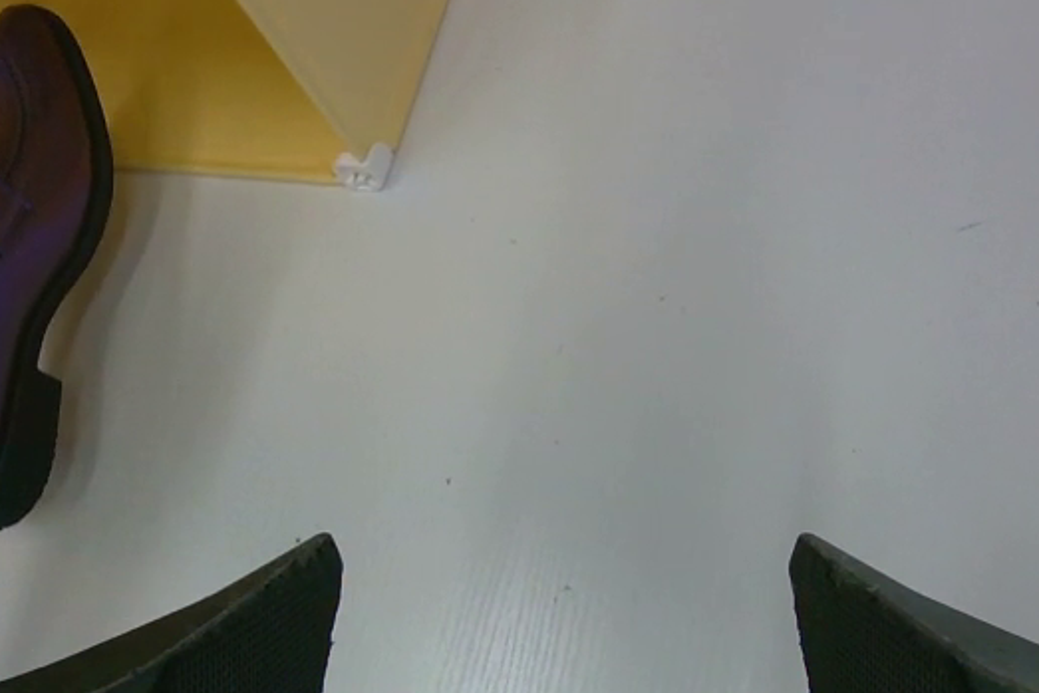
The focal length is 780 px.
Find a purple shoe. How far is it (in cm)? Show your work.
Position in the image: (24, 145)
Opposite edges: (25, 6), (25, 513)
Apparent span = 513 - 6 = 507 px
Physical span ~ 28.9 cm
Distance from the camera = focal length * physical span / apparent span = 780 * 28.9 / 507 = 44.5 cm
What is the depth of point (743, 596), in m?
0.34
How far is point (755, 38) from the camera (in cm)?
42.8
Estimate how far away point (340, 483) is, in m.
0.41
